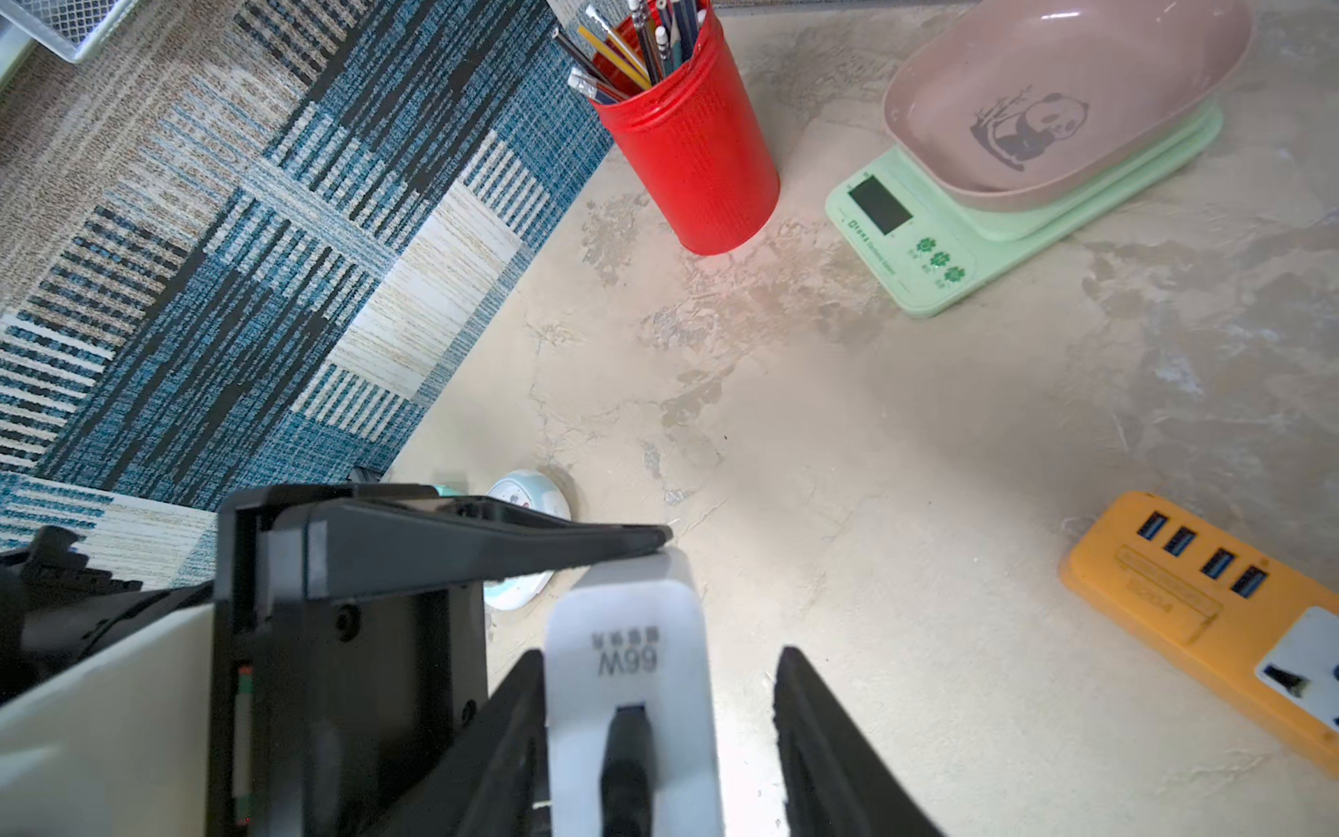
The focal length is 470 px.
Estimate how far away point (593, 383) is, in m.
0.463
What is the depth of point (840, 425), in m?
0.326
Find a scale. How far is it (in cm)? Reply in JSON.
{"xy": [932, 245], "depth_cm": 31.6}
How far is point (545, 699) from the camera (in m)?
0.092
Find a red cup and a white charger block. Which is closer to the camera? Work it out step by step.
Red cup: pixel (685, 129), depth ≈ 34.0 cm
White charger block: pixel (625, 640), depth ≈ 8.1 cm
Depths: 8.1 < 34.0
Answer: white charger block
